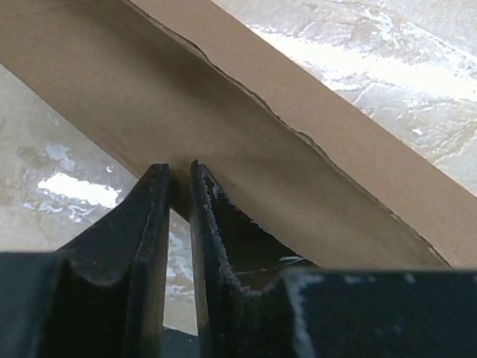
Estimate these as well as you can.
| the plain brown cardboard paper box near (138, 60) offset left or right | 13 millimeters left |
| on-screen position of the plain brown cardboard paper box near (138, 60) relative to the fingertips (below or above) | above |
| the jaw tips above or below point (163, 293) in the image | above |
